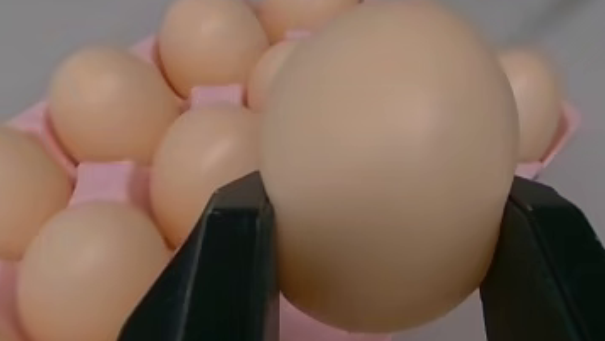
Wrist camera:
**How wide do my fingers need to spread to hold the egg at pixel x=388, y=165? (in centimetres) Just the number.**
3.5

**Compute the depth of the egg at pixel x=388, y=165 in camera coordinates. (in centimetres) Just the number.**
8.3

